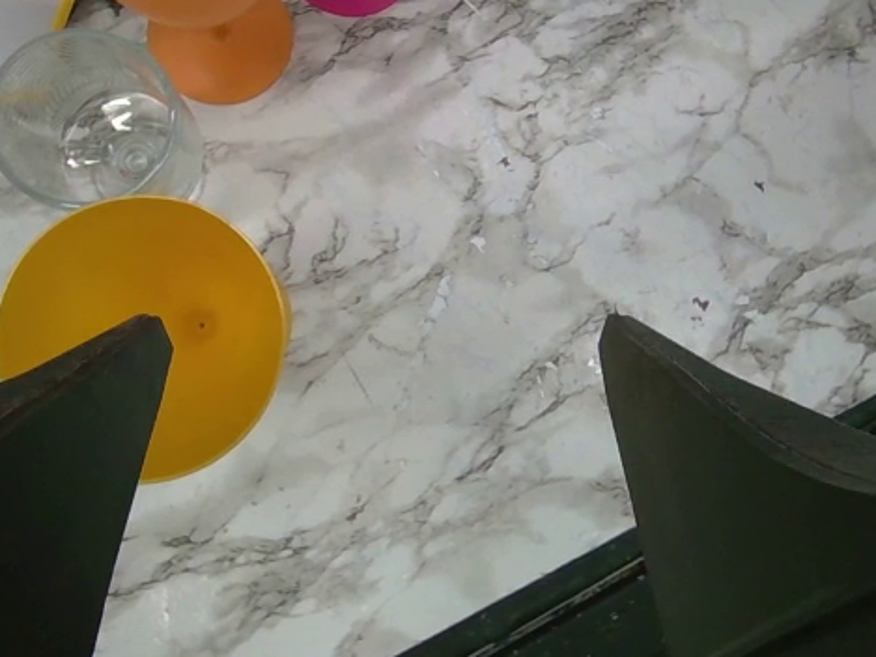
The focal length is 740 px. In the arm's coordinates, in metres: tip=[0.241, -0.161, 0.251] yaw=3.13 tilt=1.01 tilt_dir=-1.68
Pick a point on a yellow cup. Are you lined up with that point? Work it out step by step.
Yellow cup: pixel (122, 258)
Going straight down, the gripper lands at: (336, 335)
Gap right in the image ~ -0.076 m
Gap up in the image ~ 0.025 m
Image right, in the arm's axes = (cos(yaw), sin(yaw)) = (cos(3.13), sin(3.13)) = (-1.000, 0.012)
Image up, in the arm's axes = (-sin(yaw), cos(yaw)) = (-0.012, -1.000)
Move = gap right * image right + gap up * image up = -0.076 * (-1.000, 0.012) + 0.025 * (-0.012, -1.000) = (0.076, -0.026) m
New position = tip + move = (0.241, -0.161) + (0.076, -0.026) = (0.317, -0.187) m
Distance to move = sqrt(0.076**2 + (-0.026)**2) = 0.080 m
Lined up (within 0.02 m)? 0.080 >= 0.02, so no
